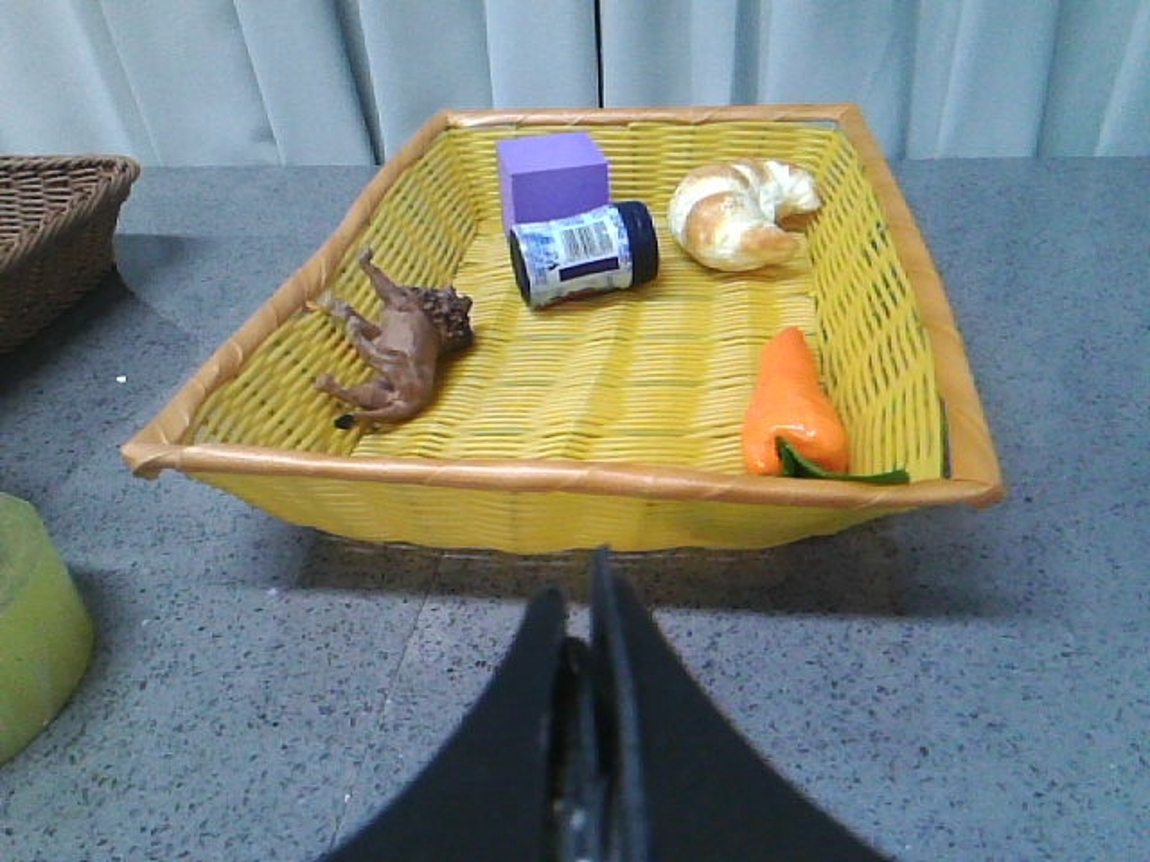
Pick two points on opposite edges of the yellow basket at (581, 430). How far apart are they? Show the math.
Real size ≈ 29.9 cm
Edges: (234, 337), (952, 323)
Size in the image = √((952 − 234)² + (337 − 323)²) = 718 px
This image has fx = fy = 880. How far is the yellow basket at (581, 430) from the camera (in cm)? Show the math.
Distance from the camera = focal length × real size ÷ size in the image = 880 × 29.9 ÷ 718 = 36.6 cm
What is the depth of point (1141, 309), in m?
0.489
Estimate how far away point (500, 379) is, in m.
0.451
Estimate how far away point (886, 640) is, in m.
0.313
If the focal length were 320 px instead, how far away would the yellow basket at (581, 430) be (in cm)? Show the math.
Distance from the camera = focal length × real size ÷ size in the image = 320 × 29.9 ÷ 718 = 13.3 cm
